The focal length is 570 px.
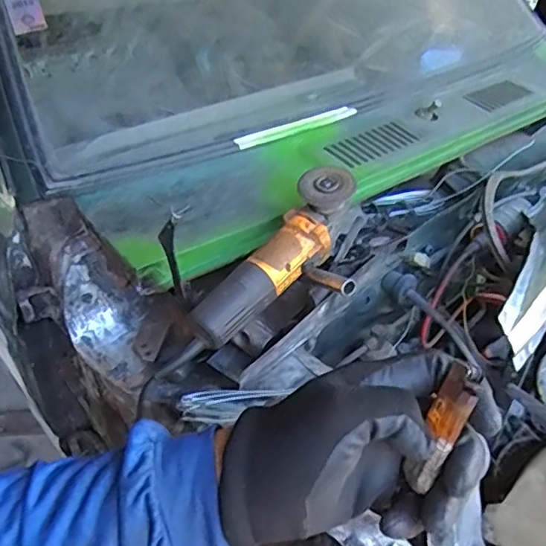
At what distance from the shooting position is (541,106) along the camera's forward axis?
1.091 metres

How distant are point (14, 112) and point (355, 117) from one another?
0.526 meters

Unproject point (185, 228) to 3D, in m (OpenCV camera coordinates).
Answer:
(-0.117, -0.059, 0.760)

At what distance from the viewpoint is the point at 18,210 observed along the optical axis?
797mm

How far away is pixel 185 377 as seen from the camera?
0.724 m

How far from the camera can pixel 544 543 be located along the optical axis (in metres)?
0.642

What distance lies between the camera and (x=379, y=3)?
134.4cm

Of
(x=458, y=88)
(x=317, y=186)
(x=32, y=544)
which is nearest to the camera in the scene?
(x=32, y=544)

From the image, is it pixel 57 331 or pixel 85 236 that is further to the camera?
pixel 57 331

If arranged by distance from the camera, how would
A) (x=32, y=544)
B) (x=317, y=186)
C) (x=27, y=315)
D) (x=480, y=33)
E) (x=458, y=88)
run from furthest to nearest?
(x=480, y=33), (x=458, y=88), (x=27, y=315), (x=317, y=186), (x=32, y=544)

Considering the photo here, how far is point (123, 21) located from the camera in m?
0.901

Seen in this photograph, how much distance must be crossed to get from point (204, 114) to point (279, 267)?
39.3cm

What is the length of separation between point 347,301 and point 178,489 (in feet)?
1.678

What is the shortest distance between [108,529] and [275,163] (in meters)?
0.641

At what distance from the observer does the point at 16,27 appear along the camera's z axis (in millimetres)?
847

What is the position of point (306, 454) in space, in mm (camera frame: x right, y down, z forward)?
(17, 93, 290)

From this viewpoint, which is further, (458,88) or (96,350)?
(458,88)

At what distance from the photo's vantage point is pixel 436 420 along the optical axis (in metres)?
0.323

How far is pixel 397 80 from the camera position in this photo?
41.33 inches

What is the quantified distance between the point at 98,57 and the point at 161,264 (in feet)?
1.422

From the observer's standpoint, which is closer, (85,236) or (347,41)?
(85,236)

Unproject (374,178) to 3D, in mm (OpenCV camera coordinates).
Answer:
(152, -142, 852)

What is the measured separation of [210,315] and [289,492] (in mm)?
371
